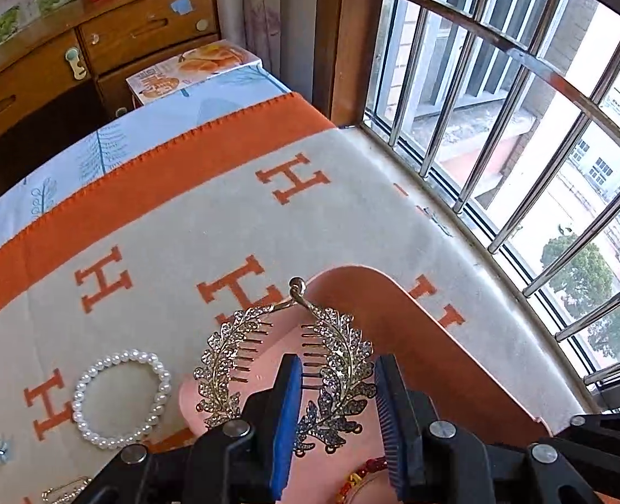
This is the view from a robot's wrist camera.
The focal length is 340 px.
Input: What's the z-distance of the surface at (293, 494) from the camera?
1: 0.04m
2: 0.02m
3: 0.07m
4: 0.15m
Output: 4
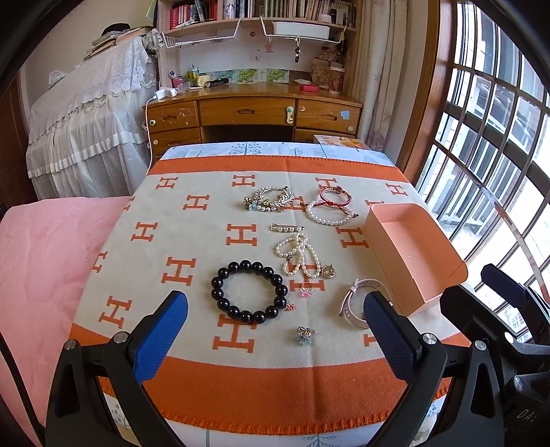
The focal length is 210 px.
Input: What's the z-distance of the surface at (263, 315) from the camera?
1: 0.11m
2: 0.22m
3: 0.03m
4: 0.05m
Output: 2
